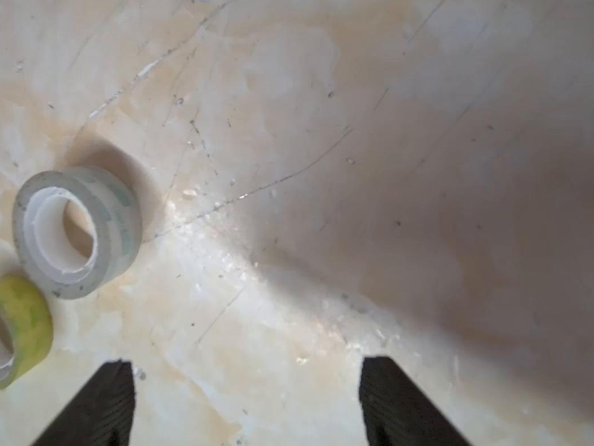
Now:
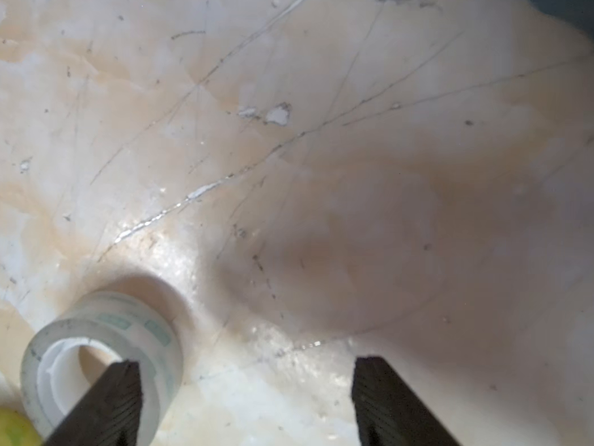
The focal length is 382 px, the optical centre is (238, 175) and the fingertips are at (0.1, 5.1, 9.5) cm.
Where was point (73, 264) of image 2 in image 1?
[56, 144]
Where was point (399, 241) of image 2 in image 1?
[307, 92]
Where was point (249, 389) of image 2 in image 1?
[194, 242]
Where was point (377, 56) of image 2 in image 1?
out of view
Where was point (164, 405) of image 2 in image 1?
[125, 261]
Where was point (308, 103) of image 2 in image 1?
out of view
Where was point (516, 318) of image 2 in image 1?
[413, 154]
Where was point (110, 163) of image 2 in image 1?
[79, 55]
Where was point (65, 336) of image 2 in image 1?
[42, 186]
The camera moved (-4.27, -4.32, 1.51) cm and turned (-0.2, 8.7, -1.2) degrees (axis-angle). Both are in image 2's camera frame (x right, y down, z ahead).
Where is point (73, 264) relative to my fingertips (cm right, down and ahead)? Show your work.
Match in image 1: (56, 144)
Lens distortion: small
With the camera's turn undone = (56, 144) rotated by (0.2, -8.7, 1.2) degrees = (-21, 135)
Parallax in y = 135 - 264 = -129 px
Pixels from centre = 135 - 175 = -40 px
Depth = (focal length * move down - pixels from centre * move ahead) / parallax = (382 * (-4.32) - (-40) * 1.51) / (-129) = (-1650.24 - (-60.4)) / (-129) = -1589.84 / (-129) = 12.3 cm
Right of the camera ≈ -5.3 cm
Down from the camera ≈ 2.7 cm
From the fingertips = (right, down, depth) - fingertips = (-5.3, 2.7, 12.3) - (0.1, 5.1, 9.5) = (-5.4, -2.4, 2.8) cm
Would closing now pinch that exact spot? no
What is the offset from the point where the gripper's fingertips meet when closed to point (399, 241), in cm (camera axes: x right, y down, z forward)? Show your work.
Match in image 1: (307, 92)
Lens distortion: small
With the camera's turn undone = (307, 92) rotated by (0.2, -8.7, 1.2) degrees = (250, 93)
Parallax in x = 250 - 399 = -149 px
Pixels from centre = 250 - 238 = 12 px
Depth = (focal length * move right - pixels from centre * move ahead) / parallax = (382 * (-4.27) - 12 * 1.51) / (-149) = (-1631.14 - 18.12) / (-149) = -1649.26 / (-149) = 11.1 cm
Right of the camera = (x - centre x) * depth / focal length = (399 - 238) * 11.1 / 382 = 4.7 cm
Down from the camera = (y - centre y) * depth / focal length = (241 - 175) * 11.1 / 382 = 1.9 cm
From the fingertips = (right, down, depth) - fingertips = (4.7, 1.9, 11.1) - (0.1, 5.1, 9.5) = (4.6, -3.2, 1.6) cm
Would closing now pinch that exact spot? no
